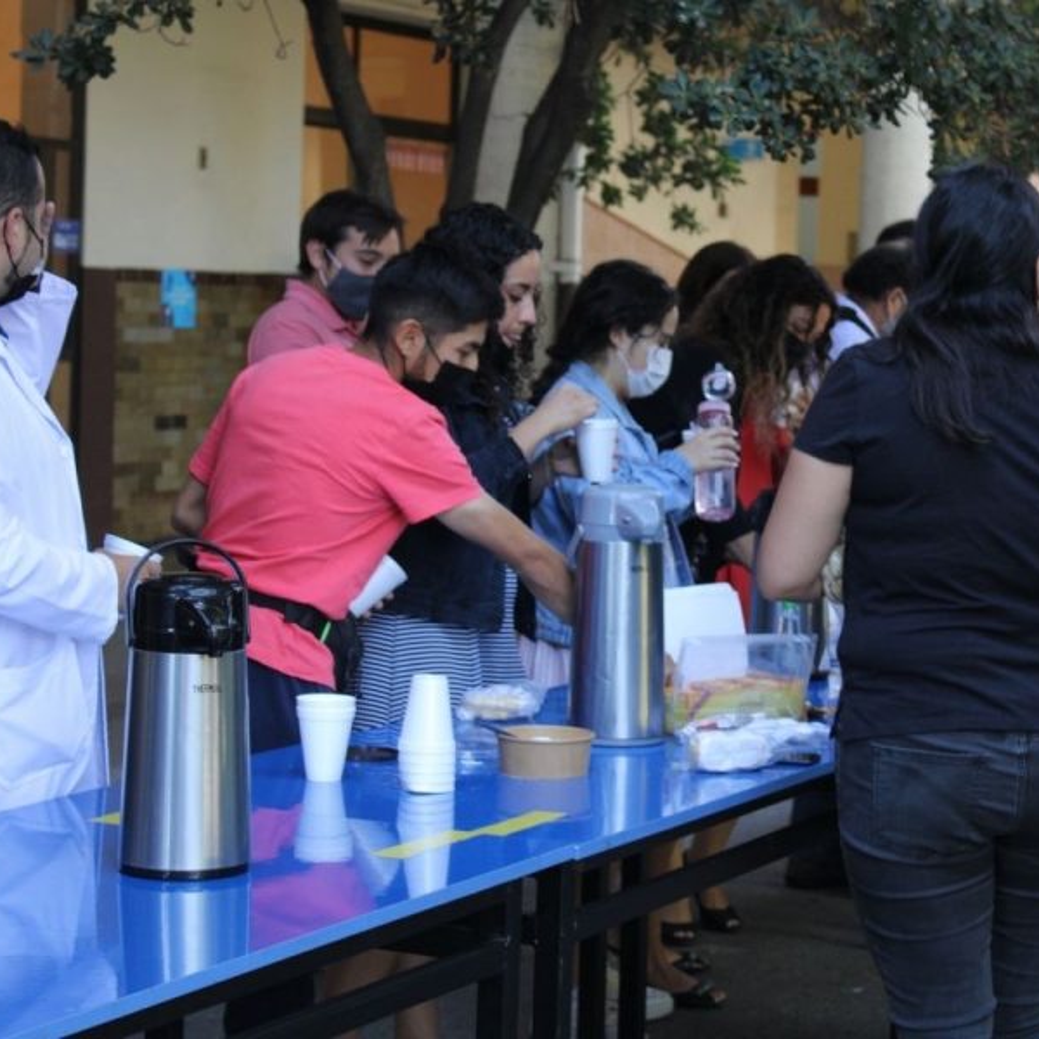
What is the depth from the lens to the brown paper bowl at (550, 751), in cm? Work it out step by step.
Edge pixels: (499, 750), (591, 750)
Physical size across the view ≈ 16.0 cm
Size in the image = 591 - 499 = 92 px
Focal length ≈ 2230 px
Distance from the camera = focal length · physical size / size in the image = 2230 · 16.0 / 92 = 387.8 cm
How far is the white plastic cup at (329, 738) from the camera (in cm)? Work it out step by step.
Edge pixels: (325, 693), (325, 783)
Physical size across the view ≈ 15.1 cm
Size in the image = 783 - 693 = 90 px
Distance from the camera = focal length · physical size / size in the image = 2230 · 15.1 / 90 = 374.1 cm
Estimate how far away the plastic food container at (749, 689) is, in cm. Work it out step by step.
Edge pixels: (668, 686), (809, 679)
Physical size across the view ≈ 27.9 cm
Size in the image = √((809 - 668)² + (686 - 679)²) = 141 px
Distance from the camera = focal length · physical size / size in the image = 2230 · 27.9 / 141 = 441.3 cm
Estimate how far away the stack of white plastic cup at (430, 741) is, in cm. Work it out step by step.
Edge pixels: (427, 673), (426, 795)
Physical size across the view ≈ 20.3 cm
Size in the image = √((427 - 426)² + (795 - 673)²) = 122 px
Distance from the camera = focal length · physical size / size in the image = 2230 · 20.3 / 122 = 371.1 cm
